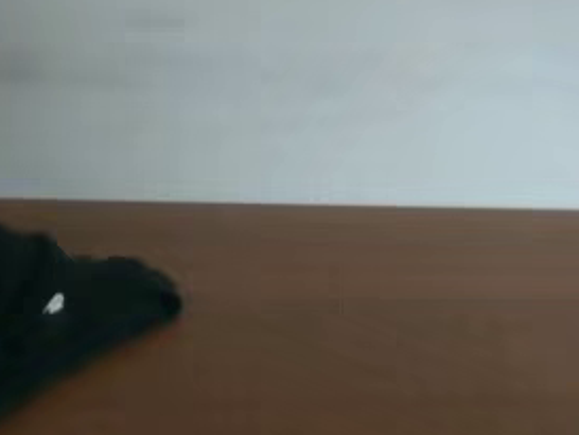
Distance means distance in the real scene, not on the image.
How far off is the spot at pixel [179, 170] from the spot at pixel [238, 217]?
Answer:
The segment joining the spot at pixel [238, 217] and the spot at pixel [179, 170] has a length of 7.1 centimetres.
State how much farther from the camera the spot at pixel [495, 215] is than the spot at pixel [351, 349].
Answer:
The spot at pixel [495, 215] is more remote from the camera than the spot at pixel [351, 349] by 18.8 centimetres.
Verify: the spot at pixel [215, 421] has smaller depth from the camera than the spot at pixel [522, 285].
Answer:
Yes
please estimate depth for the spot at pixel [179, 170]
Answer:
The spot at pixel [179, 170] sits 62.6 centimetres from the camera.
